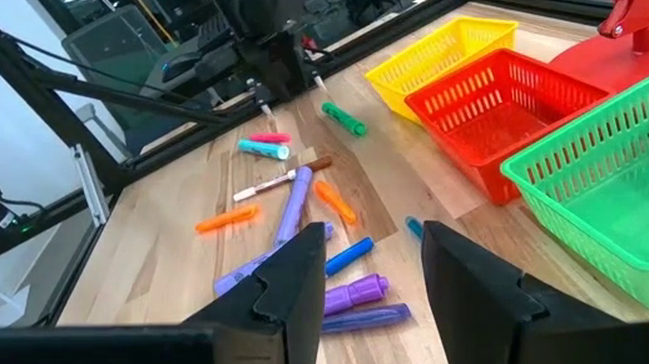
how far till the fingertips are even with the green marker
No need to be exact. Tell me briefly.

Around 405 millimetres forward.

